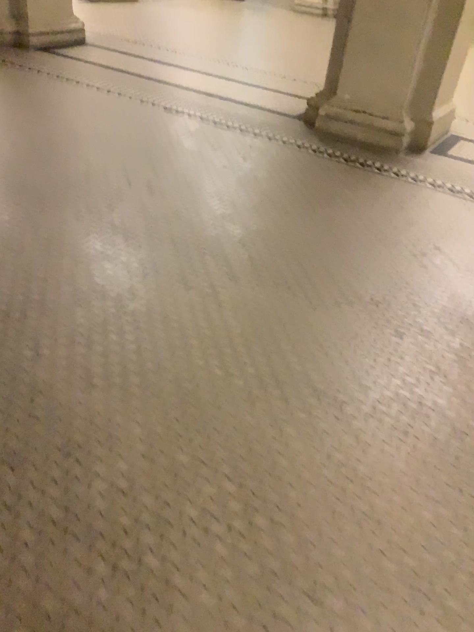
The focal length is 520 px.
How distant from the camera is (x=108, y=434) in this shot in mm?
1501

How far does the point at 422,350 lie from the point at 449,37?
9.50 feet

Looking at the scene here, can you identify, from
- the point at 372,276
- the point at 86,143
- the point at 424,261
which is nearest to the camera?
the point at 372,276

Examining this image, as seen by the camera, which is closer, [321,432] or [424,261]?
[321,432]

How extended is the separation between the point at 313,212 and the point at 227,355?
140 cm

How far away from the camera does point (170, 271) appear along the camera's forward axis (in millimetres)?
2268

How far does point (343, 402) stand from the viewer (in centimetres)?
171

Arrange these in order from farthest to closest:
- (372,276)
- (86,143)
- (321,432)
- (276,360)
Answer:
(86,143)
(372,276)
(276,360)
(321,432)

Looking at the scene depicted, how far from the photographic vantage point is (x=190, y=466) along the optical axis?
1.44 m

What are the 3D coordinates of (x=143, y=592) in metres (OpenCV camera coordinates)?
(-0.20, 0.62, 1.15)

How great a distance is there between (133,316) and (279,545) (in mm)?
1014

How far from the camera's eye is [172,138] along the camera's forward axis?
3.77 meters

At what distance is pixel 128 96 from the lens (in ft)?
14.9

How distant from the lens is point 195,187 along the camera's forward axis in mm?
3066

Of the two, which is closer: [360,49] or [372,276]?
[372,276]

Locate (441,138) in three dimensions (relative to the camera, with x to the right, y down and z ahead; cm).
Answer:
(174, -144, 443)

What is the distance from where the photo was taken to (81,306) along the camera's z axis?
6.52ft

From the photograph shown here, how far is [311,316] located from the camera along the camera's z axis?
210 cm

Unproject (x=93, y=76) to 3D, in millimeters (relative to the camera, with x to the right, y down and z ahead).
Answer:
(-1331, -2177, 4914)

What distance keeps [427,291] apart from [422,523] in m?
1.25

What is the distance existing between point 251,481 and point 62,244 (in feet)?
4.79

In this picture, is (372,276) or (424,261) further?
(424,261)

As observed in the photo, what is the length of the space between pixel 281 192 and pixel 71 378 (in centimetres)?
192
